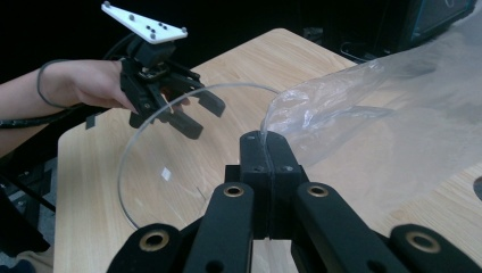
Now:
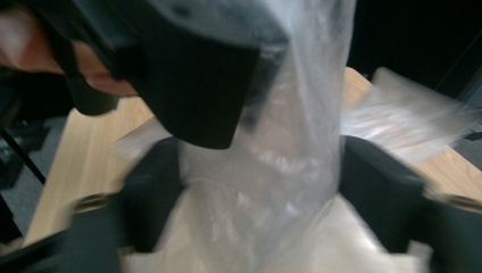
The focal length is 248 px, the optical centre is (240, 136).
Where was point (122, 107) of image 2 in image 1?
[99, 122]
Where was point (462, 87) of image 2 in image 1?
[405, 12]
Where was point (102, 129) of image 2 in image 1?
[88, 143]
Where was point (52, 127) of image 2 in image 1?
[53, 169]
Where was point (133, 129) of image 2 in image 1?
[112, 135]
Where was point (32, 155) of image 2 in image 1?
[43, 198]
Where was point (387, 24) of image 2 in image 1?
out of view
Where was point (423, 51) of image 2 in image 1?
out of view
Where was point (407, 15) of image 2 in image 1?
out of view
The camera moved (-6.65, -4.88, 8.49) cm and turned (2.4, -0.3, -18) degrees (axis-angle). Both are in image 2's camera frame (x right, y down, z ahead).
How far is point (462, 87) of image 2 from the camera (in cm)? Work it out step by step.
In image 1: (405, 12)
Lens distortion: small
Without the rotation = (405, 12) rotated by (-2.4, 0.3, 18) degrees = (433, 80)
Shift in x = 433 - 462 = -29 px
Pixels from centre = 433 - 240 = 193 px
Depth = (focal length × move right - pixels from centre × move ahead) / shift = (248 × (-6.65) - 193 × 8.49) / (-29) = (-1649.2 - 1638.57) / (-29) = -3287.77 / (-29) = 113.4 cm
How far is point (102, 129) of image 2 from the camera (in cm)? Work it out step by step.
In image 1: (88, 143)
Lens distortion: small
Without the rotation = (88, 143) rotated by (-2.4, 0.3, 18) degrees = (94, 106)
Shift in y = 106 - 129 = -23 px
Pixels from centre = 106 - 136 = -30 px
Depth = (focal length × move down - pixels from centre × move ahead) / shift = (248 × (-4.88) - (-30) × 8.49) / (-23) = (-1210.24 - (-254.7)) / (-23) = -955.54 / (-23) = 41.5 cm
